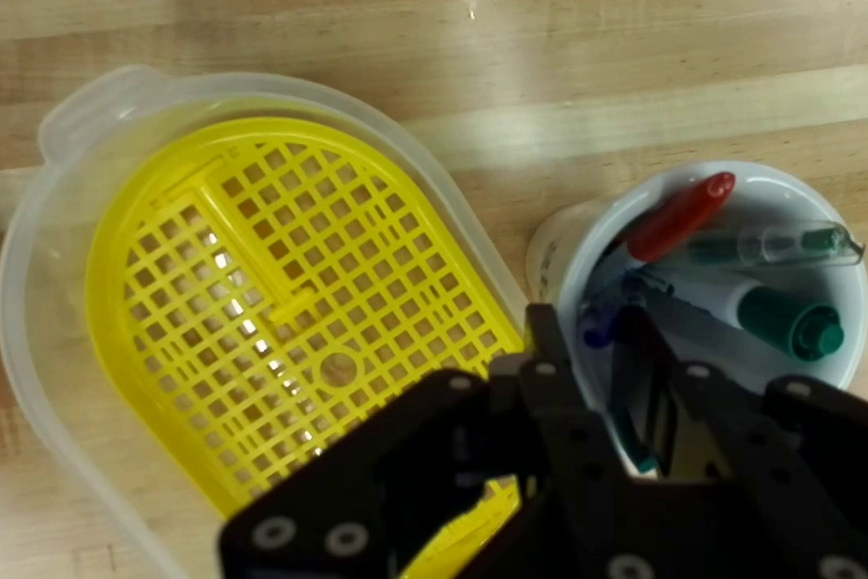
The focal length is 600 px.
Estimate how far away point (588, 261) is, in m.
0.157
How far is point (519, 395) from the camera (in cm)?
12.1
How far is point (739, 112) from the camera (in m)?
0.292
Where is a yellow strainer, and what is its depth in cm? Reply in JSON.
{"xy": [286, 291], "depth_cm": 26.6}
